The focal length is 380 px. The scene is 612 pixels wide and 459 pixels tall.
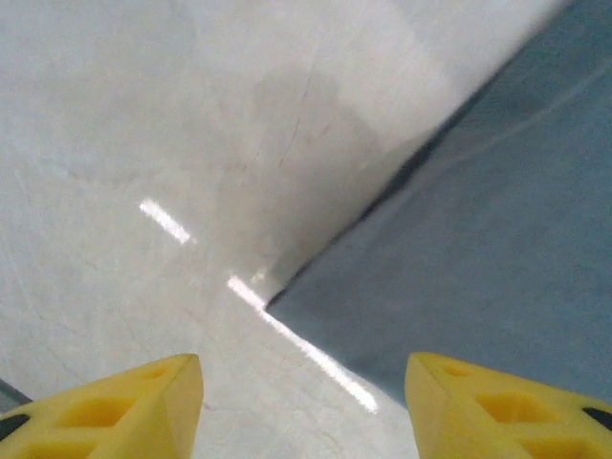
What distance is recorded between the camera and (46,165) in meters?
0.138

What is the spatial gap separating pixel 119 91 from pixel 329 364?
13.7 centimetres

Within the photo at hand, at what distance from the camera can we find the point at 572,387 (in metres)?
0.168

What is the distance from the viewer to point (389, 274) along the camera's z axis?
0.152m

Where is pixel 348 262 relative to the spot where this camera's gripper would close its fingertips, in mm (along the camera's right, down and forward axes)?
(18, -23, 57)

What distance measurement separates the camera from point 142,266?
0.495 feet

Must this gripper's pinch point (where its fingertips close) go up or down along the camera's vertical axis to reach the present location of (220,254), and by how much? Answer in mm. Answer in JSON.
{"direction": "up", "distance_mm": 26}

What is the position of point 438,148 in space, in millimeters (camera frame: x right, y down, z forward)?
(51, -30, 138)

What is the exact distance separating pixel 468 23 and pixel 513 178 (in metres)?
0.058

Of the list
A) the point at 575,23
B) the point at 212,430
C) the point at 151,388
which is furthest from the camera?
the point at 212,430

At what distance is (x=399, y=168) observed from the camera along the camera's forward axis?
5.52 inches

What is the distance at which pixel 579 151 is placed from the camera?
13.8 cm

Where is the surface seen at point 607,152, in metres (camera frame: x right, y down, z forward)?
(0.115, -0.029, 0.139)

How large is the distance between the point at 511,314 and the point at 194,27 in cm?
16.5

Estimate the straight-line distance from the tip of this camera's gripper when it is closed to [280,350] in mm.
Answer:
73

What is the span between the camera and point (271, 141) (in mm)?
137

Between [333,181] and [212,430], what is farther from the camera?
[212,430]

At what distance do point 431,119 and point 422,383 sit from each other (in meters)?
0.093

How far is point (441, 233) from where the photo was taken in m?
0.147

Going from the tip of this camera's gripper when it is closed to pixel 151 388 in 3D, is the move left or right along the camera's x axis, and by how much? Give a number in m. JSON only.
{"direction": "left", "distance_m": 0.029}

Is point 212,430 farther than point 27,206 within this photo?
Yes

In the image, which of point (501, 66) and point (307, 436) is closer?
point (501, 66)

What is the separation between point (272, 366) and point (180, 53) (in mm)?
130

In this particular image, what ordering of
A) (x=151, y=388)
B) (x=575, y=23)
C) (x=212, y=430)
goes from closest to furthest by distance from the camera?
(x=151, y=388) → (x=575, y=23) → (x=212, y=430)

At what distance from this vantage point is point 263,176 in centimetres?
14.0

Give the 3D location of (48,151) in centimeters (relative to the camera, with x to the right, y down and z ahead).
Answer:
(-9.3, -2.9, 13.7)

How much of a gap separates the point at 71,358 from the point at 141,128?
0.106 metres
